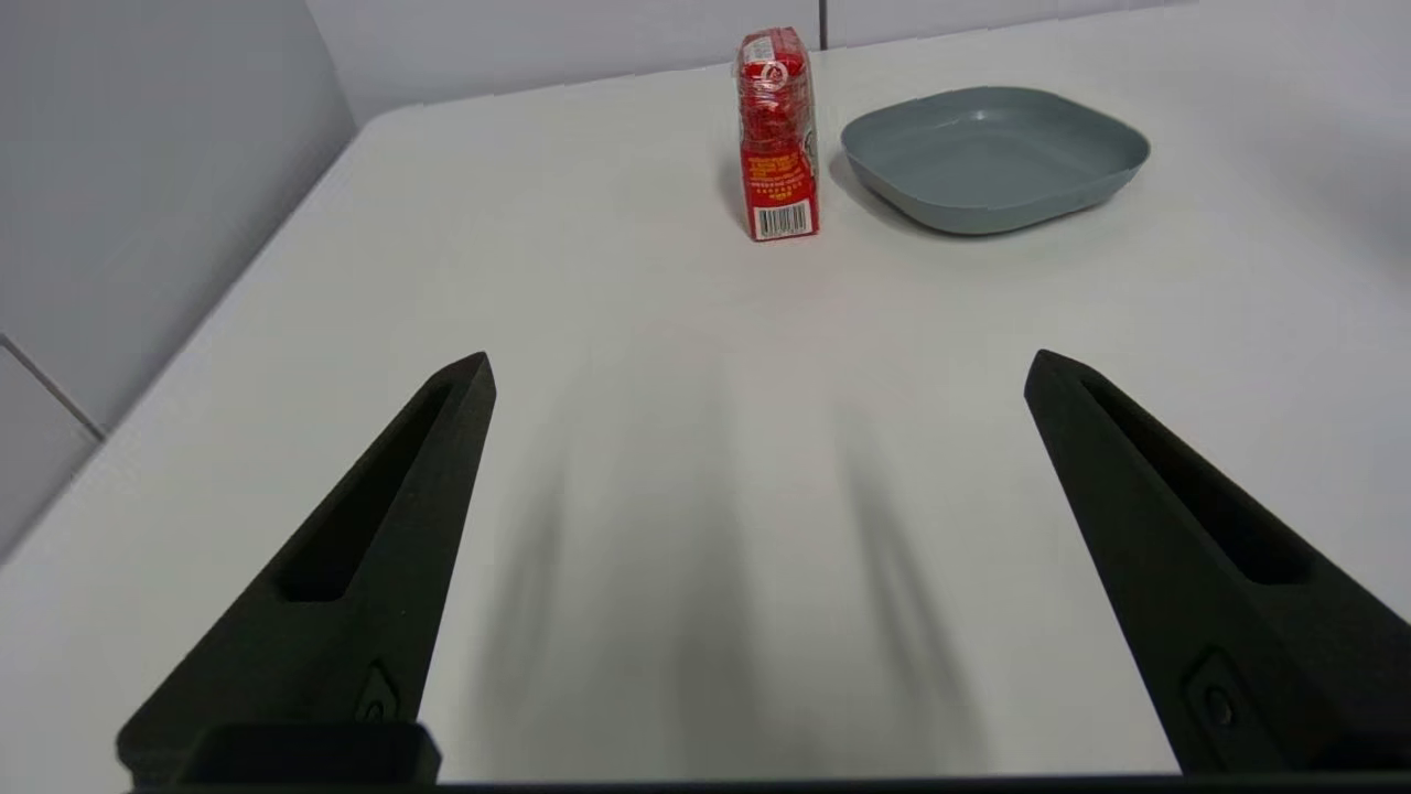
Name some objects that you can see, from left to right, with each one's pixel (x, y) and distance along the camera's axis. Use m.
red carton: [779, 165], 0.330 m
gray plastic tray: [978, 160], 0.394 m

